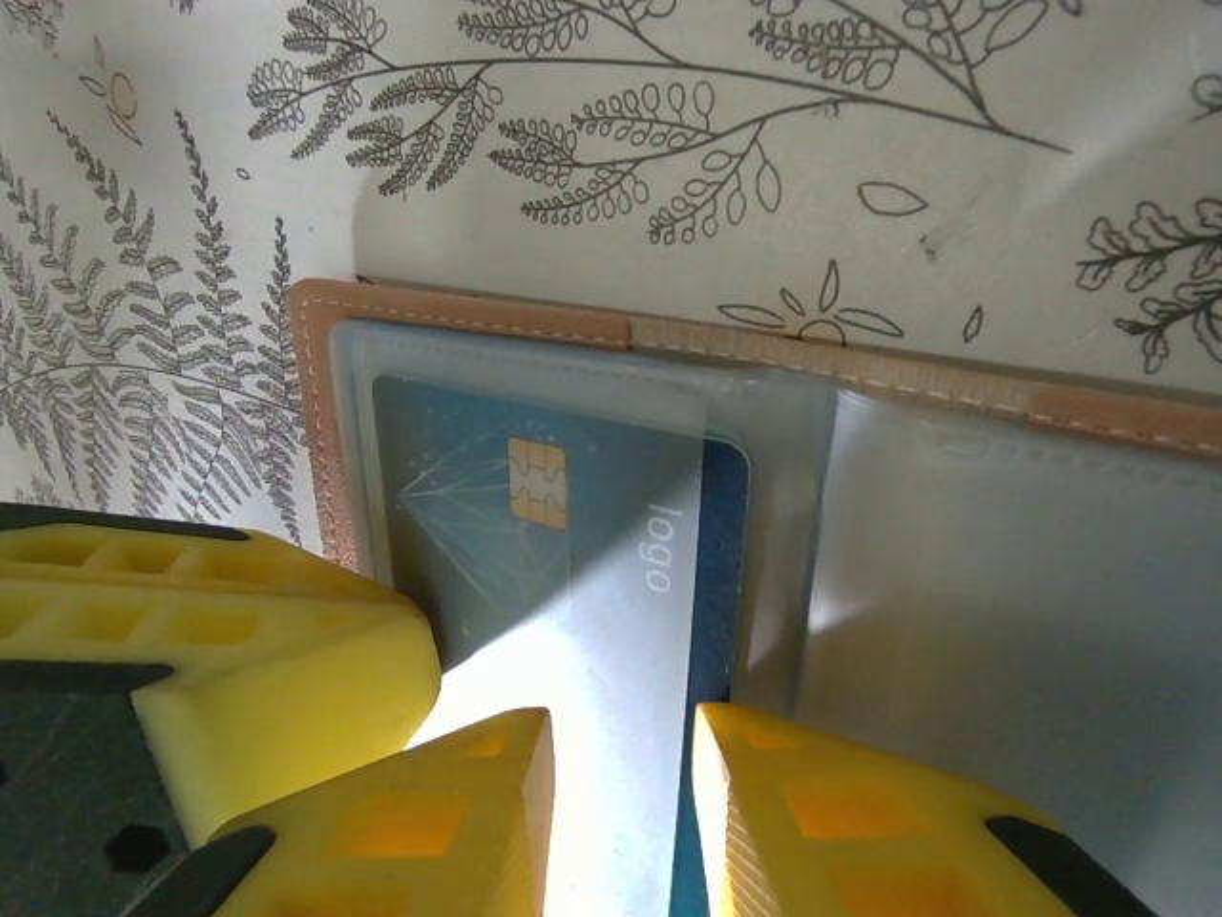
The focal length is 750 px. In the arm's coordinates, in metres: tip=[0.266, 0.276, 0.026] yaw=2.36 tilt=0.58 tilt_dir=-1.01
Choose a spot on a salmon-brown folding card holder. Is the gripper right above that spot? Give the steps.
Salmon-brown folding card holder: at (642, 516)
Going straight down, the gripper lands at: (649, 717)
Gap right in the image ≈ -0.001 m
Gap up in the image ≈ 0.029 m
Image right, in the arm's axes = (cos(yaw), sin(yaw)) = (cos(2.36), sin(2.36)) = (-0.710, 0.704)
Image up, in the arm's axes = (-sin(yaw), cos(yaw)) = (-0.704, -0.710)
Move = gap right × image right + gap up × image up = -0.001 × (-0.710, 0.704) + 0.029 × (-0.704, -0.710) = (-0.020, -0.021) m
Target = tip + move = (0.266, 0.276) + (-0.020, -0.021) = (0.246, 0.255) m
Distance to move = √((-0.020)² + (-0.021)²) = 0.029 m
Lined up (within 0.02 m)? 0.029 ≥ 0.02, so no
